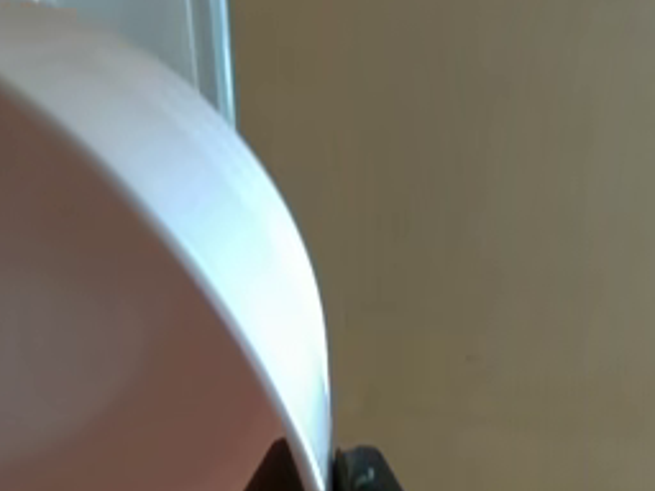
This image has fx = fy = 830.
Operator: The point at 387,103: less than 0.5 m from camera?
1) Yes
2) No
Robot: 2) No
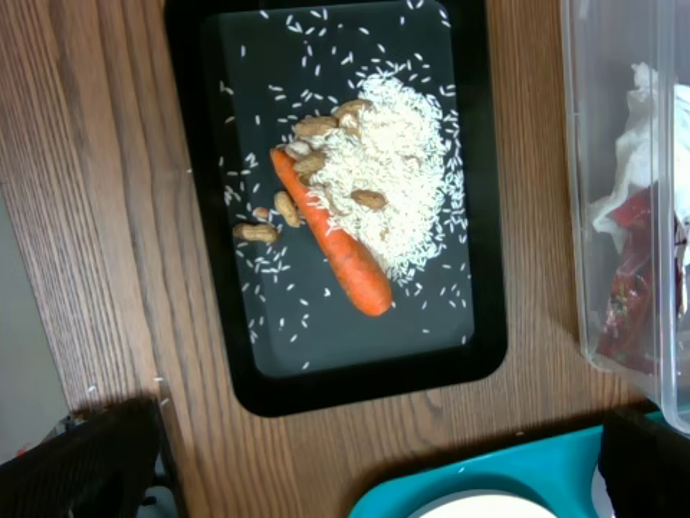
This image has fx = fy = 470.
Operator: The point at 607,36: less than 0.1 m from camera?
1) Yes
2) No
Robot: 2) No
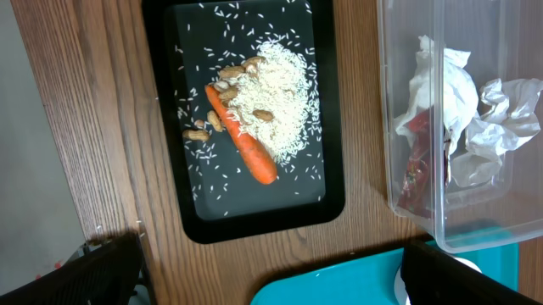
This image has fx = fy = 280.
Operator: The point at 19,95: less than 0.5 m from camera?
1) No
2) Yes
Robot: 2) Yes
